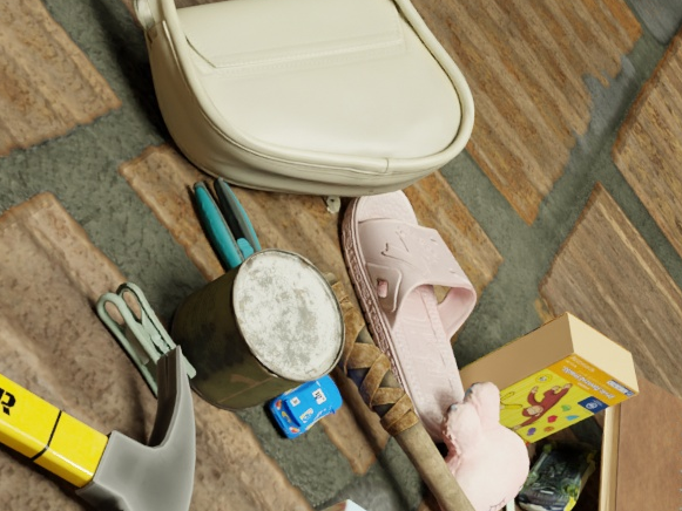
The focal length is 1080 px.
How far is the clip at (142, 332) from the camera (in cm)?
68.0
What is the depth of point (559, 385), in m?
0.881
